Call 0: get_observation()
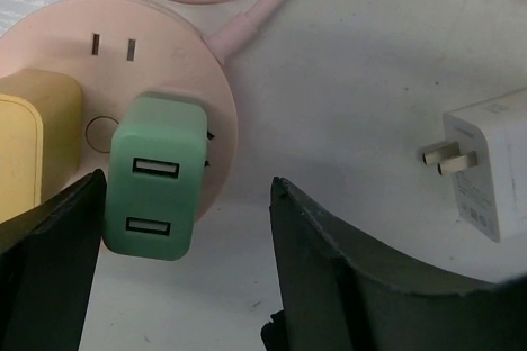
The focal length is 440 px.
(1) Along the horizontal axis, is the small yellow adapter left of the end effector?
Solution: yes
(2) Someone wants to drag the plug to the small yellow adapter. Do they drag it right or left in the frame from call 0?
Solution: left
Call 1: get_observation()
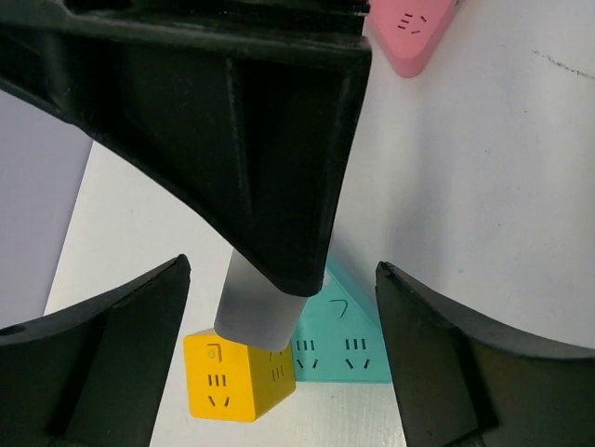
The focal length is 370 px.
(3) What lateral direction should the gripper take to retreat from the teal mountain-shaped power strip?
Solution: left
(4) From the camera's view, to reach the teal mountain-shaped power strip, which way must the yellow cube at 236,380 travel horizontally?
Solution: right
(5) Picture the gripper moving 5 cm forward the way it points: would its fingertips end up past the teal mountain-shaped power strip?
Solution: yes
